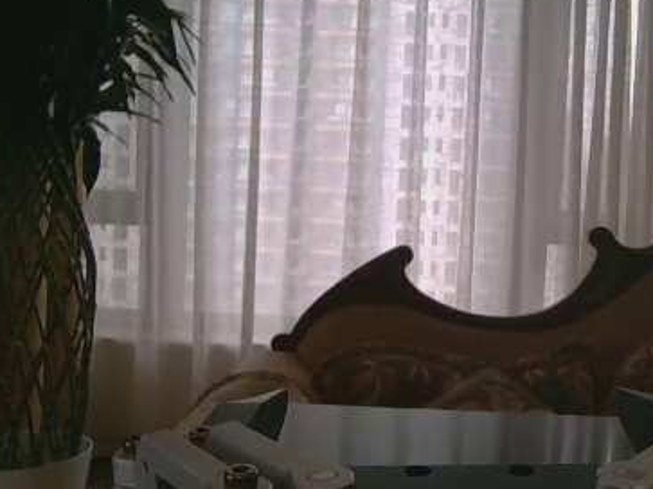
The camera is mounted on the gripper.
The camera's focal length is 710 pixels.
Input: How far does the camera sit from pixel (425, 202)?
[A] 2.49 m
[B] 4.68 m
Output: A
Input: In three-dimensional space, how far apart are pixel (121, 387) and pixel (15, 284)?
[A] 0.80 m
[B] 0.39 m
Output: A
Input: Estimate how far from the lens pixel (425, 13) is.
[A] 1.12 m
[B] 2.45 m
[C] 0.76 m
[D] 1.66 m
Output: B
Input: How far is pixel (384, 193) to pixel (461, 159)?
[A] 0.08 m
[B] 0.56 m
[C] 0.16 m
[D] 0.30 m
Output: D
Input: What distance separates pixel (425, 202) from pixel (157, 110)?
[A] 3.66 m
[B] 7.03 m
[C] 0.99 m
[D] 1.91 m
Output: C
